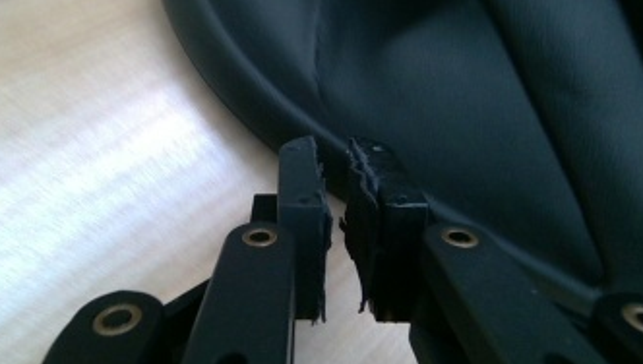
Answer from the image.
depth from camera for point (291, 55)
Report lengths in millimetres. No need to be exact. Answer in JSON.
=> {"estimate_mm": 112}
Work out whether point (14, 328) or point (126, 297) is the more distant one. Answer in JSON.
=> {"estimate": "point (14, 328)"}
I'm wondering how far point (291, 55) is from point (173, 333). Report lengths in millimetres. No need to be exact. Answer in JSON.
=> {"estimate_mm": 77}
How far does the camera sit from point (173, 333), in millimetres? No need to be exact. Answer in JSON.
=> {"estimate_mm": 64}
